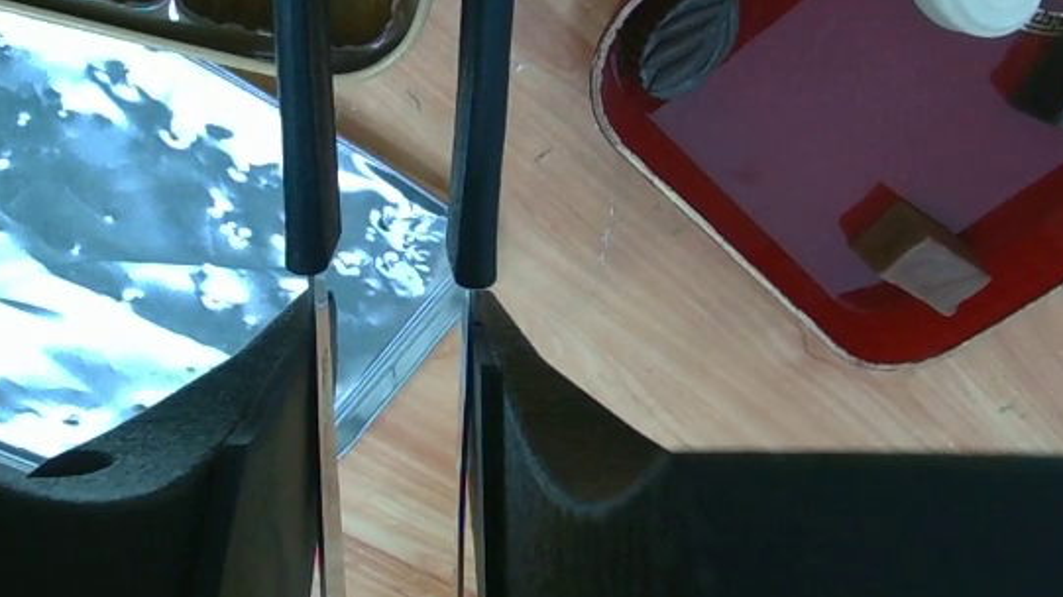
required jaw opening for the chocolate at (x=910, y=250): 0.9 inches
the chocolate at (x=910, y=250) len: 1.4 inches
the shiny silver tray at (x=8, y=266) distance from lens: 10.1 inches
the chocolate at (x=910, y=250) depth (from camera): 9.8 inches
